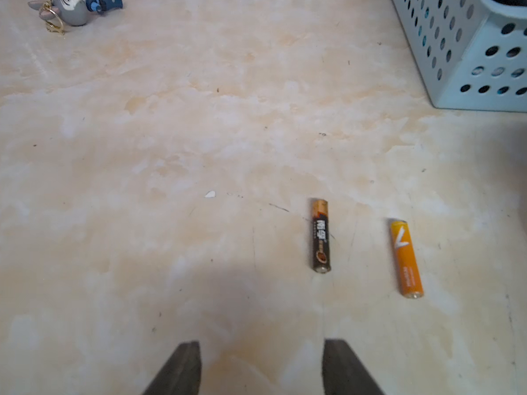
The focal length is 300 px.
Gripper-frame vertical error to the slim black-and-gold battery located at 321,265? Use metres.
It's 0.027m down.
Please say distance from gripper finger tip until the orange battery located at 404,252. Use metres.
Distance is 0.119m.
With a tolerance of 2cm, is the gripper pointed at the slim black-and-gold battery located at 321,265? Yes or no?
No
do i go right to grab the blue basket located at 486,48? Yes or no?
Yes
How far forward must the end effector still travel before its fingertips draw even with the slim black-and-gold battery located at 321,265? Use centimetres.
Roughly 7.2cm.
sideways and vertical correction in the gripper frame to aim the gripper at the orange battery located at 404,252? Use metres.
Move the gripper 0.086m right and 0.024m down.
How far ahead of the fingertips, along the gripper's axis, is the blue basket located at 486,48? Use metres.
Approx. 0.161m.
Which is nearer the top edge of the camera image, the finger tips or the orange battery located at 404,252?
The orange battery located at 404,252 is nearer the top of the camera image than the finger tips.
